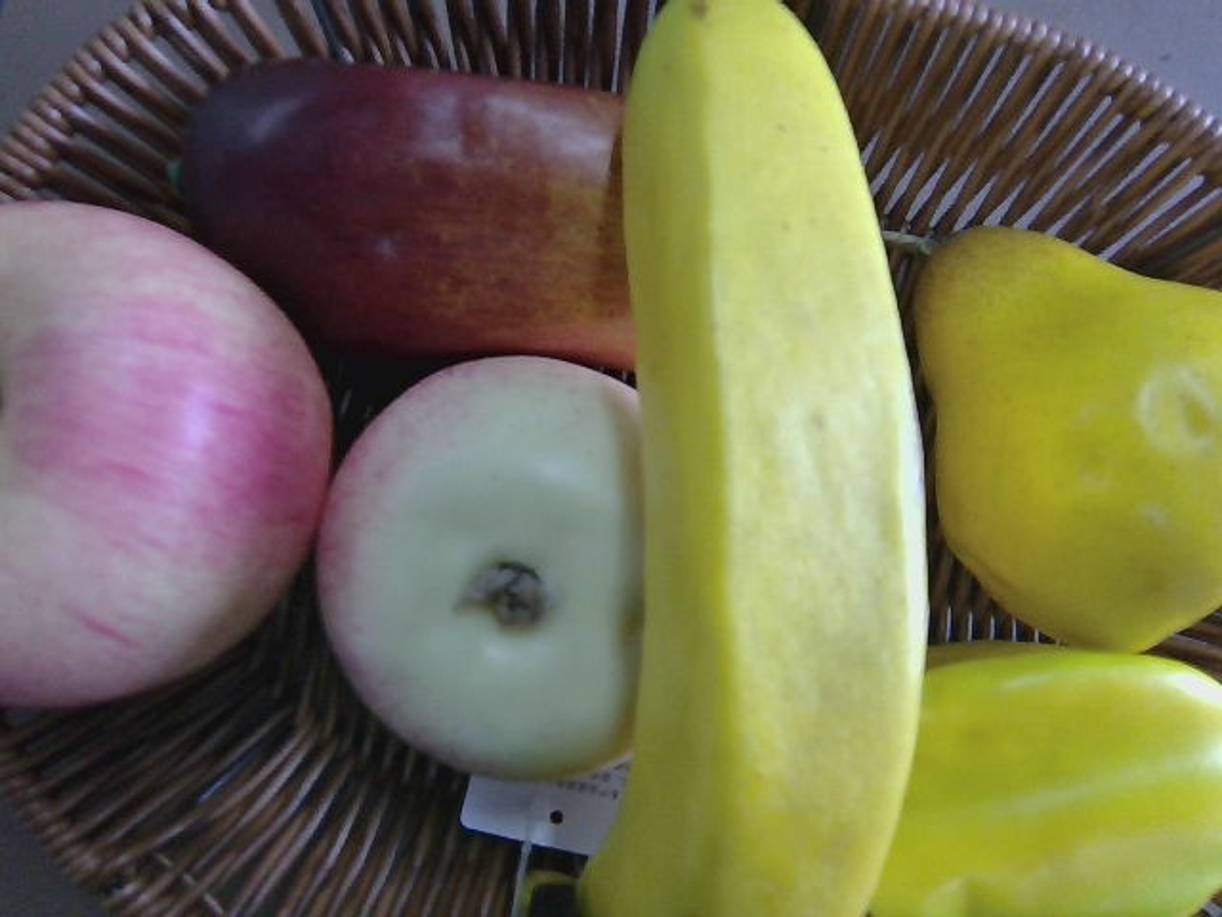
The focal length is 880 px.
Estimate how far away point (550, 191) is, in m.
0.158
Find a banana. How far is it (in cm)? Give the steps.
Pixel: (787, 606)
Edge pixels: (645, 456), (921, 472)
Size in pixels = sqrt((921 - 645)**2 + (472 - 456)**2) = 276 px
Real size ~ 3.3 cm
Depth = focal length * real size / size in pixels = 880 * 3.3 / 276 = 10.5 cm
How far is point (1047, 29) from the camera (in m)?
0.182
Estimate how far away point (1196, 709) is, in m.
0.163
